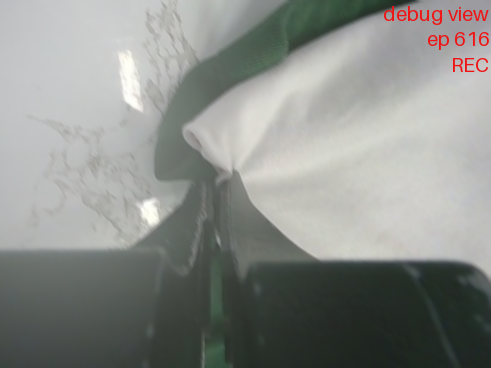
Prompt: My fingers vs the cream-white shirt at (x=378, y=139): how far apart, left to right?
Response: Right by 7.1 cm

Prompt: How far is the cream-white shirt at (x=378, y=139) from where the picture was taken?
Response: 17.5 cm

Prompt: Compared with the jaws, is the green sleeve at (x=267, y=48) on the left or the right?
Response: Right

